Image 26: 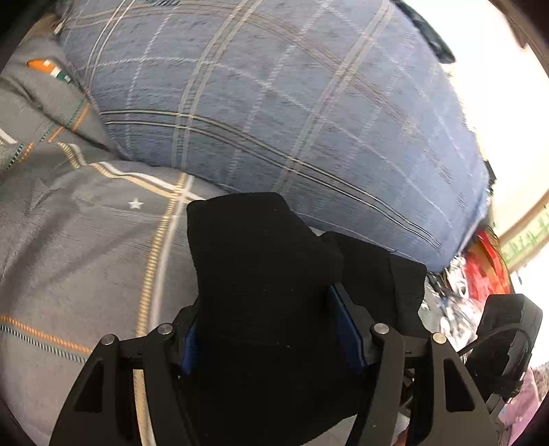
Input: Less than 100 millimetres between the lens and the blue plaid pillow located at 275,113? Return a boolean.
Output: false
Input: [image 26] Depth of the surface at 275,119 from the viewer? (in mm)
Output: 235 millimetres
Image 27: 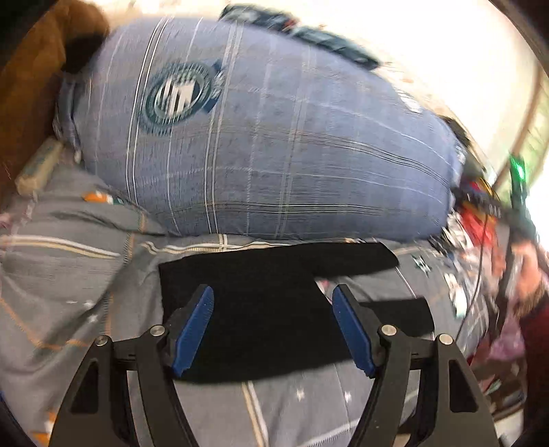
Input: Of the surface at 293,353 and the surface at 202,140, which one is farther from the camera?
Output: the surface at 202,140
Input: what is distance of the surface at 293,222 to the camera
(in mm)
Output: 491 millimetres
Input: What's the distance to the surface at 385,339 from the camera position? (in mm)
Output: 64 millimetres
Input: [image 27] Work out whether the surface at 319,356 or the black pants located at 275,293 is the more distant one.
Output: the black pants located at 275,293
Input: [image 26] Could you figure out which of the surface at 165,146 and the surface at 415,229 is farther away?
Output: the surface at 415,229
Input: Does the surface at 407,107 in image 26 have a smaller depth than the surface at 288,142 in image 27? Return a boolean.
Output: true
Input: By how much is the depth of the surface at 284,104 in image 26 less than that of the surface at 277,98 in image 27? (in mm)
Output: 121 millimetres
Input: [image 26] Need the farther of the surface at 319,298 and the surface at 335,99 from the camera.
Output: the surface at 335,99
